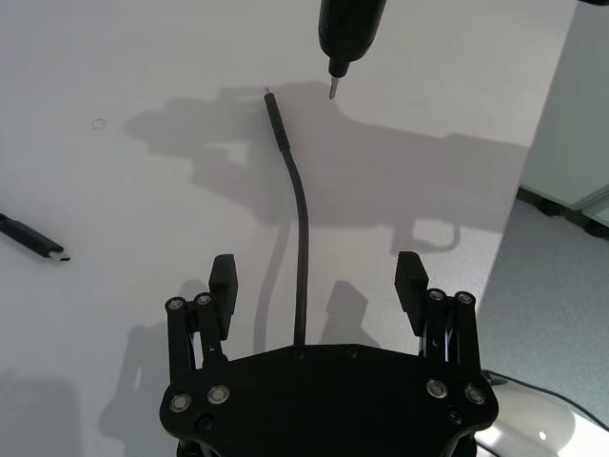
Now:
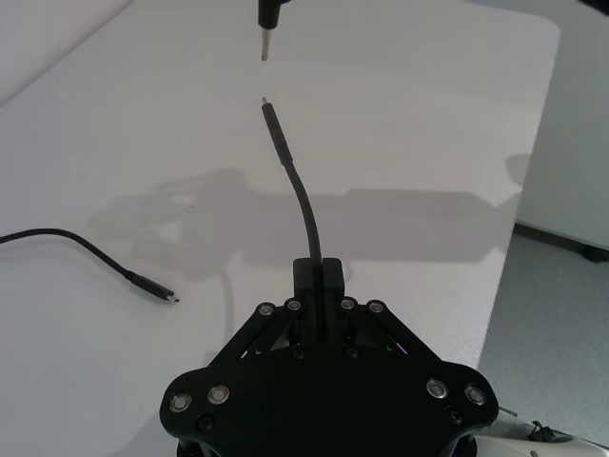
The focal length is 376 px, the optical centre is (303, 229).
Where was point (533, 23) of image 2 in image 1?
out of view
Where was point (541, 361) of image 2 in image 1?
[485, 315]
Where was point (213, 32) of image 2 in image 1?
out of view
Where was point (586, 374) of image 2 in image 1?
[522, 328]
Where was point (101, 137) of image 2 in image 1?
out of view
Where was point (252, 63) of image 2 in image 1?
out of view
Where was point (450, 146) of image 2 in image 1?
[450, 79]
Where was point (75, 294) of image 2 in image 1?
out of view
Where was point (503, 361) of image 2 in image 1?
hidden
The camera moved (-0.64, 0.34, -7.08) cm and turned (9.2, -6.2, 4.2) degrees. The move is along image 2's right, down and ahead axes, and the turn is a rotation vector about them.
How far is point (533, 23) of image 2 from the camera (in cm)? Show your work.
Same point in image 1: out of view, so can't triangulate
Depth by eye ≈ 44.2 cm
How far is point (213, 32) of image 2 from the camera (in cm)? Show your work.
Same point in image 1: out of view, so can't triangulate
Depth by eye ≈ 45.4 cm
